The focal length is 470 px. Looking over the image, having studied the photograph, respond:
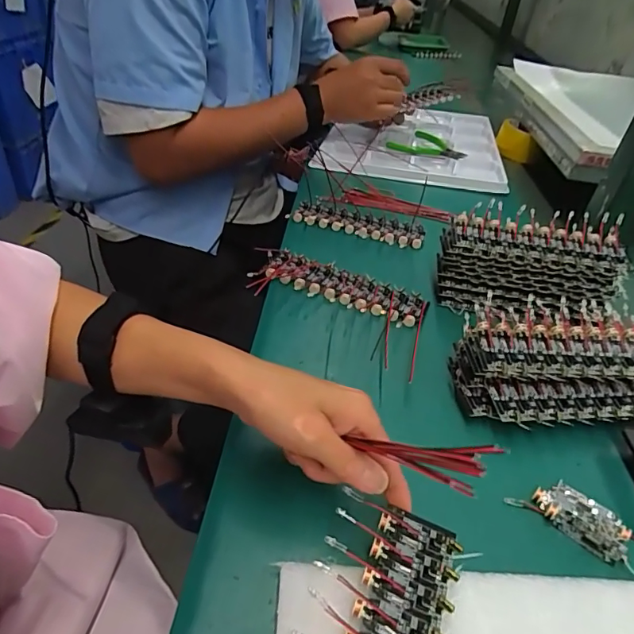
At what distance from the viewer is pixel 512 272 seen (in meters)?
0.435

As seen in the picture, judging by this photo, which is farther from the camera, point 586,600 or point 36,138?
point 36,138

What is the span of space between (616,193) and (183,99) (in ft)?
1.695

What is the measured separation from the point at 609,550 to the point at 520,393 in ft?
0.362

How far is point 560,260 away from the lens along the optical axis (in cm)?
42.4

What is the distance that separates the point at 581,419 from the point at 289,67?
777 millimetres

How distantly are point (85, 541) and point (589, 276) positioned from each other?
1.652ft

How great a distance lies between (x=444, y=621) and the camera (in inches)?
9.09

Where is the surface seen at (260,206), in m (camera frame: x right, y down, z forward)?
(-0.100, -0.196, 0.831)

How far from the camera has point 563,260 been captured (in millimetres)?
424

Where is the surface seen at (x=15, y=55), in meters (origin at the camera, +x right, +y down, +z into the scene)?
(-1.190, -1.034, 1.842)

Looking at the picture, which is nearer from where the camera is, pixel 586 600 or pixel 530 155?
pixel 586 600

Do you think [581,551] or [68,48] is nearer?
[581,551]

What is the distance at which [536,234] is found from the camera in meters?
0.452

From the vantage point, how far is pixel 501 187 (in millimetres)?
655

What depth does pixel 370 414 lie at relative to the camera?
10.26 inches

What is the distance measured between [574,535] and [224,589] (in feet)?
0.683

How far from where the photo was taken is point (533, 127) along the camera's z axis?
2.575 ft

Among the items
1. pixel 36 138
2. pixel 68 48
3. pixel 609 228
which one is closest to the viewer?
pixel 609 228

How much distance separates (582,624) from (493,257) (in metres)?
0.287

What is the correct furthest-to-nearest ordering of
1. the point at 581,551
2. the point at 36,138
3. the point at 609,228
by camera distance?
the point at 36,138 > the point at 609,228 > the point at 581,551

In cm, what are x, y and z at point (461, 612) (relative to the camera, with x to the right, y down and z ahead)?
(7.3, 14.9, 23.5)

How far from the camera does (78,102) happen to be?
69.9 cm
